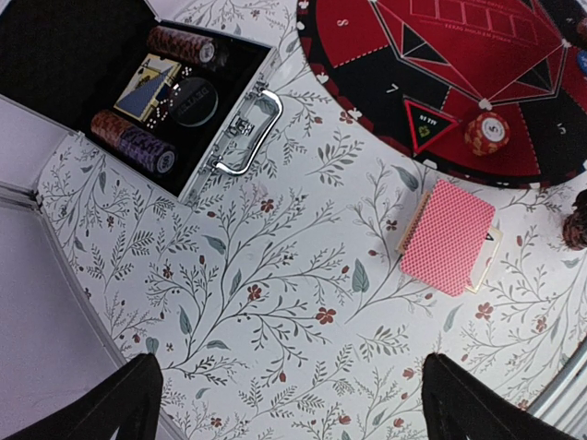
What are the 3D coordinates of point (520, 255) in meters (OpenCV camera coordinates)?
(0.235, 0.037, 0.268)

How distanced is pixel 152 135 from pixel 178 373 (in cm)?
28.2

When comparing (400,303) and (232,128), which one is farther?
(232,128)

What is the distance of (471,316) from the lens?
10.63 inches

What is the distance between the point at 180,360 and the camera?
1.045 ft

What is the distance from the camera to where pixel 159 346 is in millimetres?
326

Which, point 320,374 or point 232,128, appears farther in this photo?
point 232,128

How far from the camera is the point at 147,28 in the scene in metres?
0.350

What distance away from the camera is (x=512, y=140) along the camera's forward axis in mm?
282

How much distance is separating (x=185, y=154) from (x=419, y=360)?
331mm

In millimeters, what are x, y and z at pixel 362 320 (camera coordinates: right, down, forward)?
(67, 98, 291)

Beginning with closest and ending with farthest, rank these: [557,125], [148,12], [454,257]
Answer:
[454,257], [557,125], [148,12]

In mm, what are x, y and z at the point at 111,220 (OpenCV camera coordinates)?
(-236, 1, 362)

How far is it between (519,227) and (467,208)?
85 mm

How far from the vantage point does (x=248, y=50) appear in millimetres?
332

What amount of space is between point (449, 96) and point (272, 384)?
1.196ft

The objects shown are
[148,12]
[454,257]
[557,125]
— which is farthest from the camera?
[148,12]

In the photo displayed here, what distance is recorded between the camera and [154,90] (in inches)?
13.66

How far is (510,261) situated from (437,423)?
0.262 metres

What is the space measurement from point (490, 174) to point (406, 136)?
0.326ft

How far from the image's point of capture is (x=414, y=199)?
0.977ft

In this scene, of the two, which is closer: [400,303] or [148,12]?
[400,303]

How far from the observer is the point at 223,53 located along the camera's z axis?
1.144 ft
